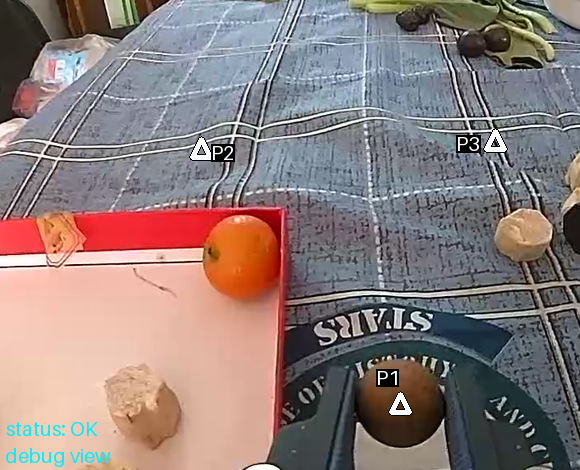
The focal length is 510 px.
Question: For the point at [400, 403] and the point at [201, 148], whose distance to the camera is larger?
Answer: point at [201, 148]

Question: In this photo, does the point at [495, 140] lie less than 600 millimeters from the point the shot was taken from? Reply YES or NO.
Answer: YES

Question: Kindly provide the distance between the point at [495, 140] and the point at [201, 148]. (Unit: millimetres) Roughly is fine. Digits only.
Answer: 188

